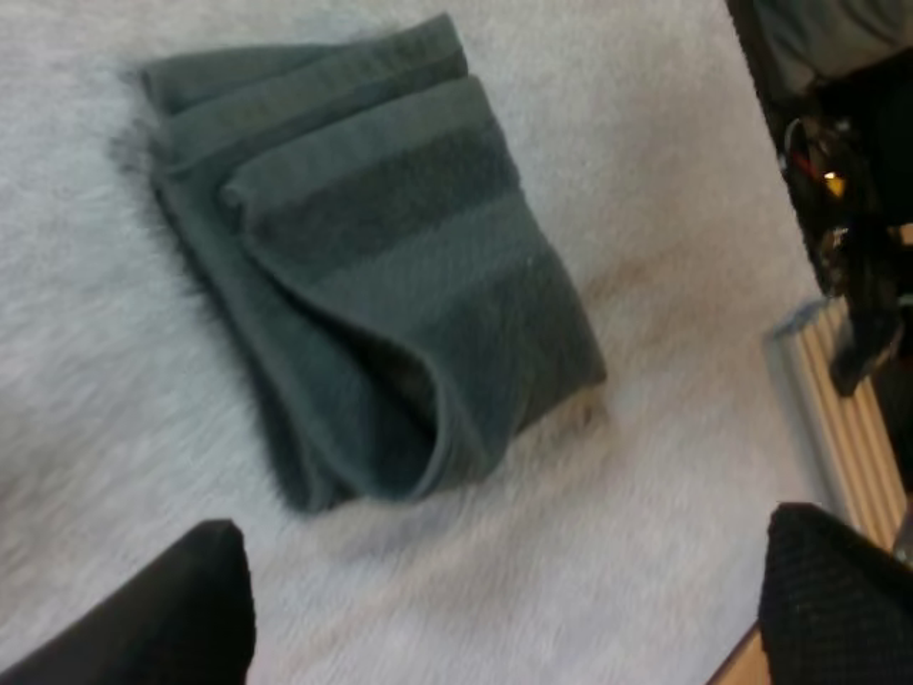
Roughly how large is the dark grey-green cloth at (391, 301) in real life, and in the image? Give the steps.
Actual size: about 16.0 cm
Endpoints: (280, 47), (469, 480)
Apparent size = sqrt((469 - 280)^2 + (480 - 47)^2) = 472 px
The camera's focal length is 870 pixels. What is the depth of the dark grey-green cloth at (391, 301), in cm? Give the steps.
Depth = focal length * actual size / apparent size = 870 * 16.0 / 472 = 29.5 cm
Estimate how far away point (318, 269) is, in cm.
28.9
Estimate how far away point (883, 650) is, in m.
0.077
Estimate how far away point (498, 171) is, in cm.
35.8
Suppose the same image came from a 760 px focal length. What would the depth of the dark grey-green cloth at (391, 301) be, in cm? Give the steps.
Depth = focal length * actual size / apparent size = 760 * 16.0 / 472 = 25.8 cm
